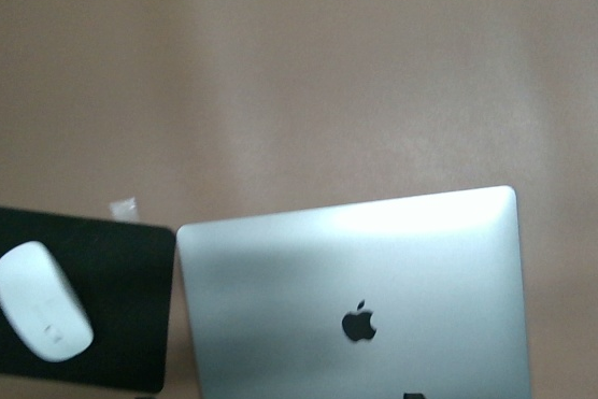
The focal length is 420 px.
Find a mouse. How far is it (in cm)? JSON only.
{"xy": [42, 300], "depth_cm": 36.8}
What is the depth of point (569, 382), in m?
0.388
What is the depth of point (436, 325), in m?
0.380
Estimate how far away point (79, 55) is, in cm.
37.0
